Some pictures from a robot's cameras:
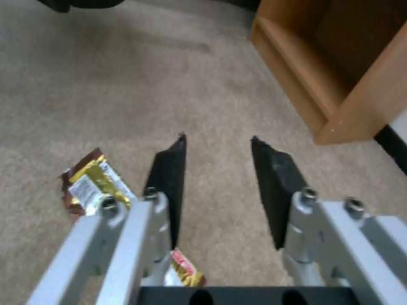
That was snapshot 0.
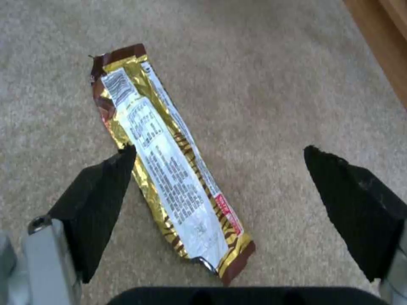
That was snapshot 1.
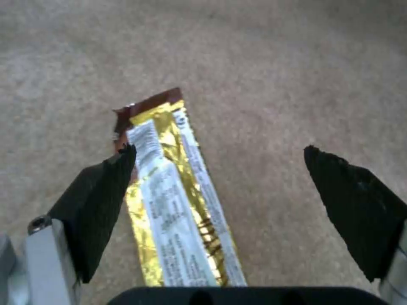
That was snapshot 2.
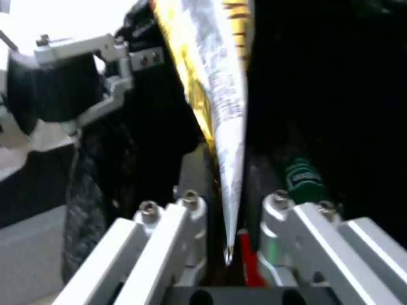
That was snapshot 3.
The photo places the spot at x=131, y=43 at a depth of 0.17 meters.
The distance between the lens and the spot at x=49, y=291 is 0.55 meters.
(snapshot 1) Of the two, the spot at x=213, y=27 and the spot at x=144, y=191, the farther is the spot at x=213, y=27.
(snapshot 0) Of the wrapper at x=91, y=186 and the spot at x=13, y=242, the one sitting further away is the wrapper at x=91, y=186.
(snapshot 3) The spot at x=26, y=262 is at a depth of 0.52 meters.
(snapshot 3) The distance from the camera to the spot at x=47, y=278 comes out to 0.55 meters.
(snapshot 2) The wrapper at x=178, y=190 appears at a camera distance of 0.16 meters.
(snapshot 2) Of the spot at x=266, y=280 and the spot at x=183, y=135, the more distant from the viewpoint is the spot at x=183, y=135.
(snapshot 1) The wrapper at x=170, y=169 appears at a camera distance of 0.19 meters.
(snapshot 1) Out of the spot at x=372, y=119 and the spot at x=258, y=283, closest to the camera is the spot at x=258, y=283.
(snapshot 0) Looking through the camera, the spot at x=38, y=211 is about 0.24 meters away.
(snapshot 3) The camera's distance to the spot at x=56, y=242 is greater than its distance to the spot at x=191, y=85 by 0.42 meters.
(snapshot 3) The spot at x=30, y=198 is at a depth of 0.51 meters.
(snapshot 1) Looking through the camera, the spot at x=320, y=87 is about 0.35 meters away.
